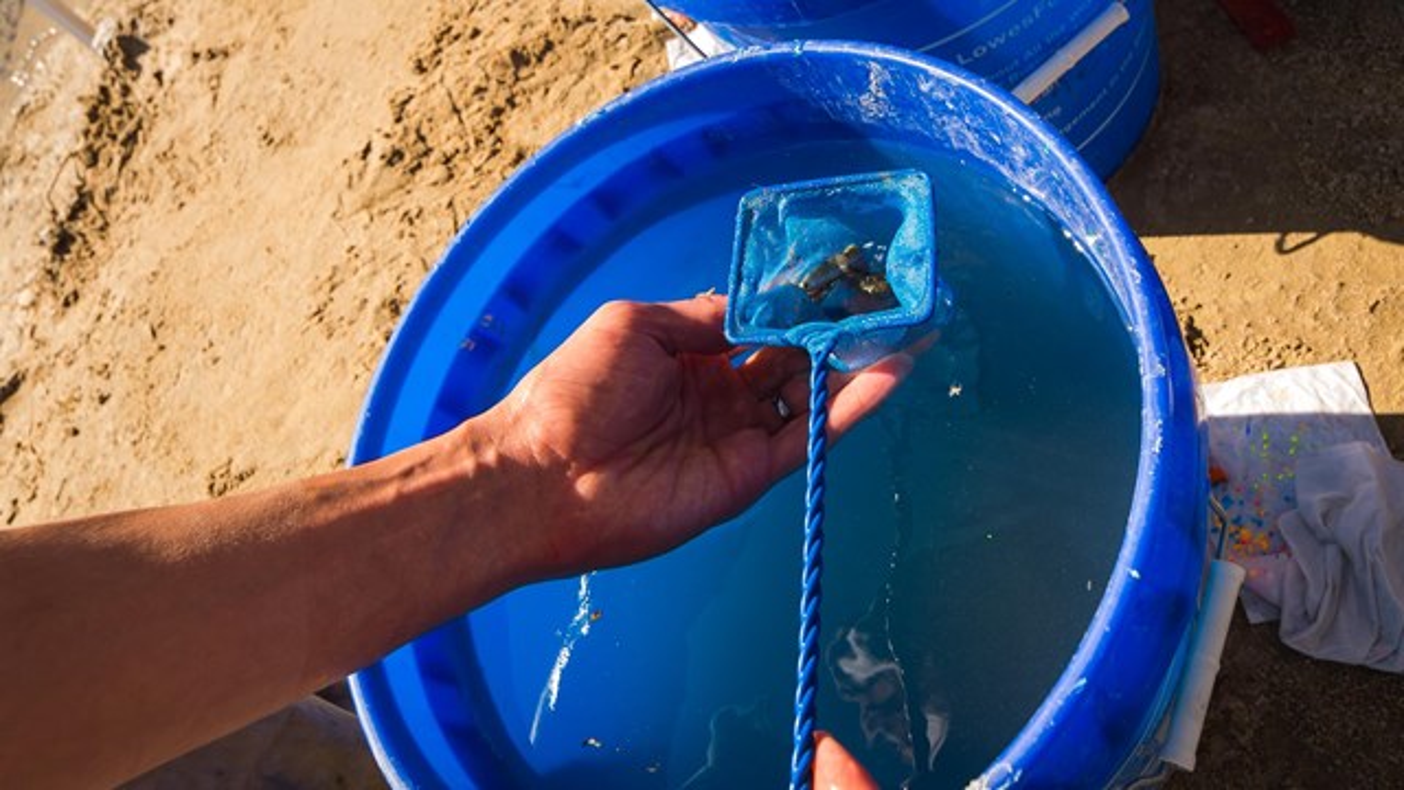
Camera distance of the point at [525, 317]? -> 731 millimetres.
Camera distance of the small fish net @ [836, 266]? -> 653 millimetres.
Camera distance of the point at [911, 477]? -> 662 millimetres.
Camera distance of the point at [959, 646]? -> 621 millimetres.
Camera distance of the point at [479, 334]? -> 705 millimetres.
